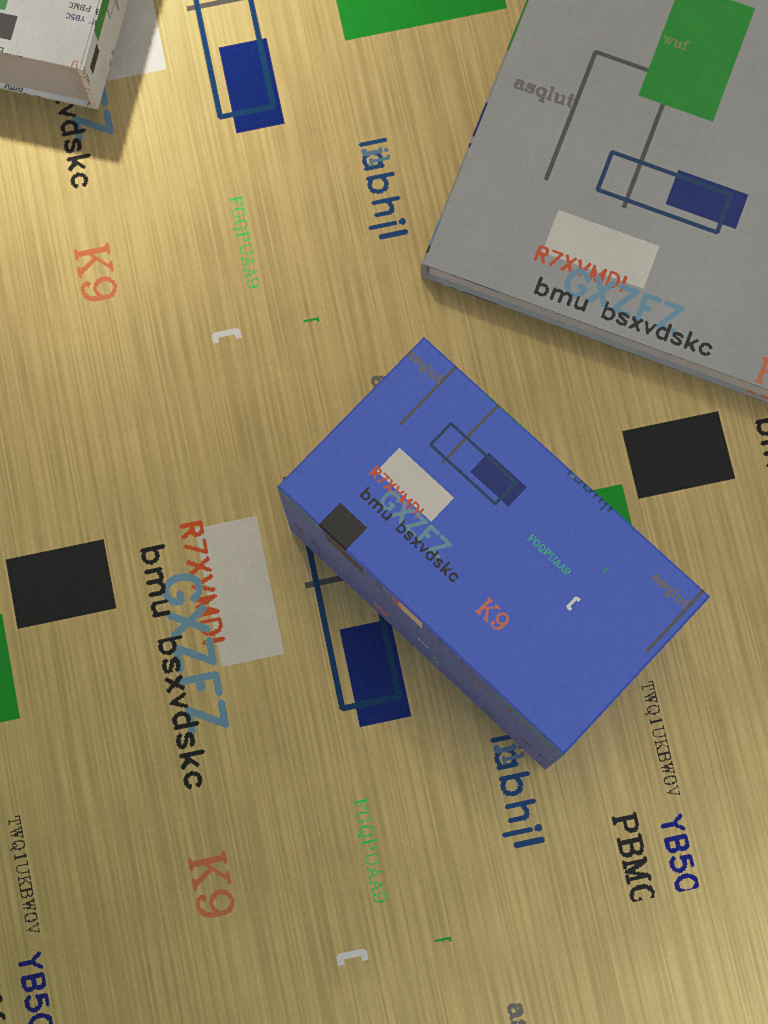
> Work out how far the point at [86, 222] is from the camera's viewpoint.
The camera is separated from the point at [86, 222] by 69.6 centimetres.
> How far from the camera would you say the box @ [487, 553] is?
The box @ [487, 553] is at a depth of 59.2 centimetres.
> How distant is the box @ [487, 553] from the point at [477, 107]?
Going straight from the point at [477, 107] to the box @ [487, 553] covers 19.9 centimetres.
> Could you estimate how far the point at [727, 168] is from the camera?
From where the picture was taken, the point at [727, 168] is about 68.1 centimetres away.
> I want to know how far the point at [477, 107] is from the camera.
As far as I can tell, the point at [477, 107] is 70.3 centimetres from the camera.
